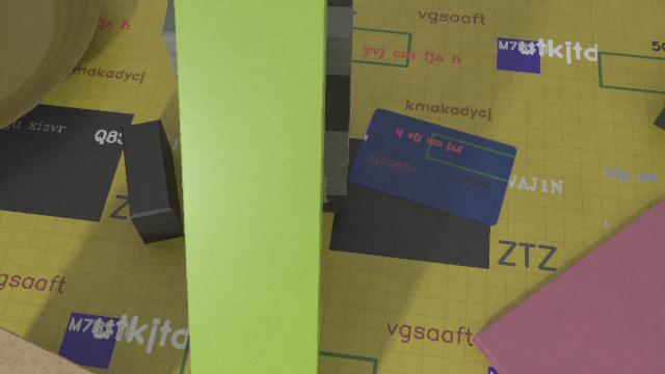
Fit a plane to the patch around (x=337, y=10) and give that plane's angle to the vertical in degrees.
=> 90 degrees.
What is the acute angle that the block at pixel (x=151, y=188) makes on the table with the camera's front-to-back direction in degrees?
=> 13 degrees.
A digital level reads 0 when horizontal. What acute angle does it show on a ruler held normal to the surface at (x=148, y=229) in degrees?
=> 0 degrees.
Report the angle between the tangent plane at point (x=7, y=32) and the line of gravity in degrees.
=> 90 degrees.
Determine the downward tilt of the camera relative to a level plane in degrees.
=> 61 degrees.
